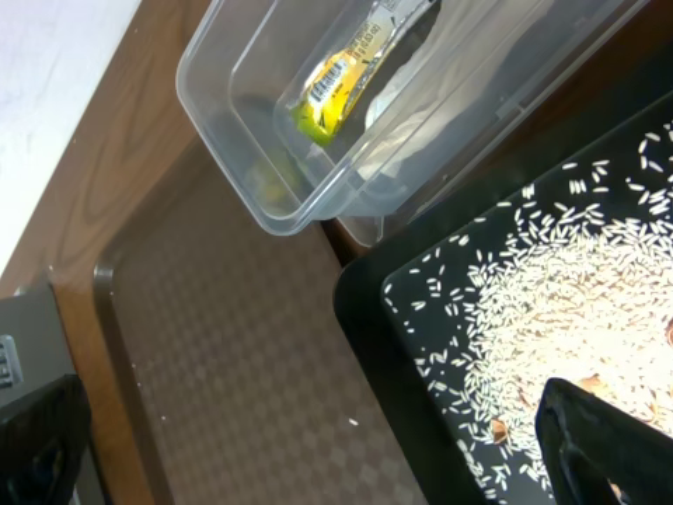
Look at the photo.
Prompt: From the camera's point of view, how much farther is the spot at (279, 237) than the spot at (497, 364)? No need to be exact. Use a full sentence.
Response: The distance from the camera to the spot at (279, 237) exceeds that to the spot at (497, 364) by 9 cm.

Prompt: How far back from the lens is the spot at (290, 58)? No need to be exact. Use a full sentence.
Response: Measured from the camera, the spot at (290, 58) is 28 cm away.

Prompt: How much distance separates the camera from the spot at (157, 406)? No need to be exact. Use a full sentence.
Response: From the viewpoint of this photo, the spot at (157, 406) is 43 cm away.

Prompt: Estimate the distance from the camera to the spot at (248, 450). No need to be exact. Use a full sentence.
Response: The z-distance from the camera to the spot at (248, 450) is 36 cm.

